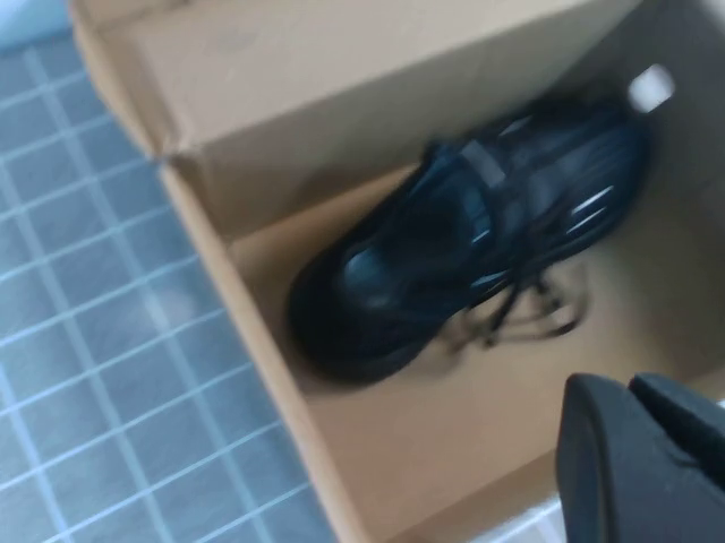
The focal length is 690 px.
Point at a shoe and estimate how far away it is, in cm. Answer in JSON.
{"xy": [500, 204], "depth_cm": 36.9}
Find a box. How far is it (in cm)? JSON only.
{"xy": [286, 110], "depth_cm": 33.5}
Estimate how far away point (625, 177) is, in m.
0.431
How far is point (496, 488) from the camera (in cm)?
39.3
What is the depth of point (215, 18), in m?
0.405
